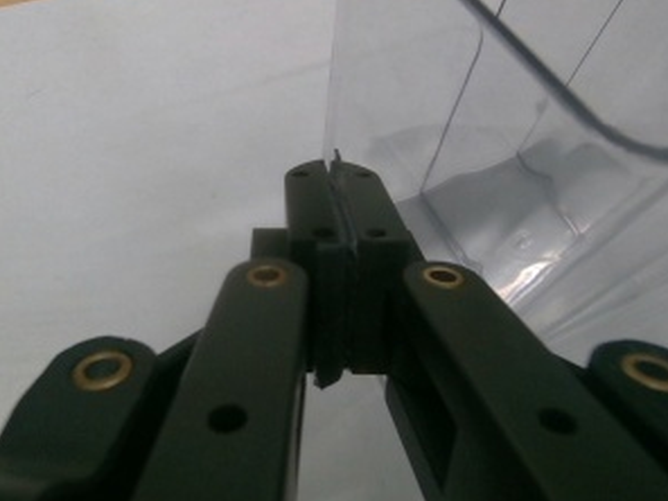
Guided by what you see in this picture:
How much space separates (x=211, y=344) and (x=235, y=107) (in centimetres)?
13.6

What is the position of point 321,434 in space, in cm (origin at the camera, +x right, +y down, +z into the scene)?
(-0.3, 4.7, 12.6)

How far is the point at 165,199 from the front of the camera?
0.519 ft

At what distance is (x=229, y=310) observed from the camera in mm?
72

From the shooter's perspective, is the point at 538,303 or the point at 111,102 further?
the point at 111,102

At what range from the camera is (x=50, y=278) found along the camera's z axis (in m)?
0.140

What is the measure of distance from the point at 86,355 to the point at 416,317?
0.048 metres

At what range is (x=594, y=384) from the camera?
0.218 feet

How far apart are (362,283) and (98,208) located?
107 mm

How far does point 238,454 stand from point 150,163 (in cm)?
13.7

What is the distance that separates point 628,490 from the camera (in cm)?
4.8

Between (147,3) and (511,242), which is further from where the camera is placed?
(147,3)

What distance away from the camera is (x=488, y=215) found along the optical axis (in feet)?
0.571

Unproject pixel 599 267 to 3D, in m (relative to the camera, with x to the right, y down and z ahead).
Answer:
(0.086, 0.005, 0.166)

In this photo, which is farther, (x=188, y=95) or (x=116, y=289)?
(x=188, y=95)

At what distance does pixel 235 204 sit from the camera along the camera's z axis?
0.160 meters

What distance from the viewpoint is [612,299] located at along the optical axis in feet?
0.517

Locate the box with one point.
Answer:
(538,150)
